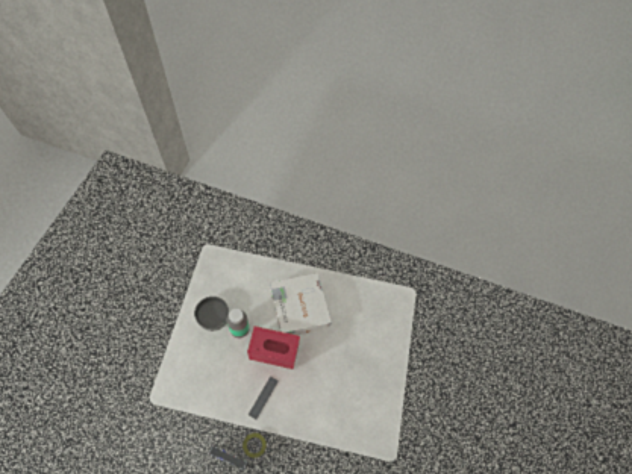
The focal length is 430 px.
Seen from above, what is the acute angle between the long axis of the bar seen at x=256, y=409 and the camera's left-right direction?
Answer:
62 deg.
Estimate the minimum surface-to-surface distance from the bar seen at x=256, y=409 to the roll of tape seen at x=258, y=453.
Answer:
2.7 centimeters.
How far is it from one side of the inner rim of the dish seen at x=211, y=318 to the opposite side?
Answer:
7.7 centimeters.
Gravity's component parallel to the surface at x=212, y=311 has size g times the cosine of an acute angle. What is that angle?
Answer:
89 deg.
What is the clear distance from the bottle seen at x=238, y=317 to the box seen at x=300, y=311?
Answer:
6.8 centimeters.
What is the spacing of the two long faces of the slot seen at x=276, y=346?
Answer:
2.6 centimeters.
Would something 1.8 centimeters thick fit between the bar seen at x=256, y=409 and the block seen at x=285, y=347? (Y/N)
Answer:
Y.
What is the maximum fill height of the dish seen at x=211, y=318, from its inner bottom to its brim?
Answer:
2.4 centimeters.
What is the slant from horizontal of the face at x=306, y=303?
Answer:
0 deg.
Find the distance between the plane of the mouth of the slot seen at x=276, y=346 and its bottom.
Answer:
2.8 centimeters.
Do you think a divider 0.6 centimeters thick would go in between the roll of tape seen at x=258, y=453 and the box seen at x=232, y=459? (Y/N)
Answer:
Y.
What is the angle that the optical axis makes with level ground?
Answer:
60 deg.
